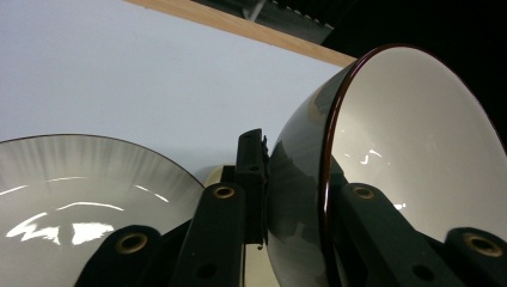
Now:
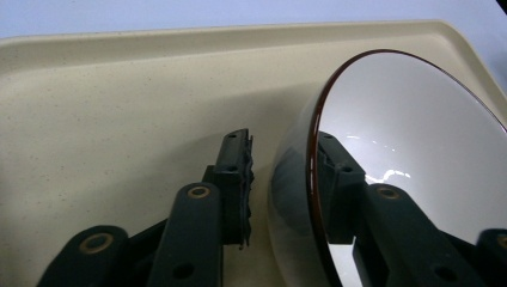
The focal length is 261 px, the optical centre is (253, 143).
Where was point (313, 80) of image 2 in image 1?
hidden
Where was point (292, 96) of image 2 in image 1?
hidden
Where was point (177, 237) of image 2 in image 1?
on the gripper
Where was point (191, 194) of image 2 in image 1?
on the gripper
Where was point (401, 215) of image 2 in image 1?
on the gripper
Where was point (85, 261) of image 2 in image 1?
on the gripper
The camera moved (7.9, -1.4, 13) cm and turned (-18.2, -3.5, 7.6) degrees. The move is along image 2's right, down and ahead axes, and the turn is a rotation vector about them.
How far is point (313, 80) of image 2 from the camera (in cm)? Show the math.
In image 1: hidden, so can't triangulate
Depth by eye ≈ 17.2 cm
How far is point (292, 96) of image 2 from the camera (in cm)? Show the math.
In image 1: hidden, so can't triangulate
Depth by eye ≈ 16.0 cm
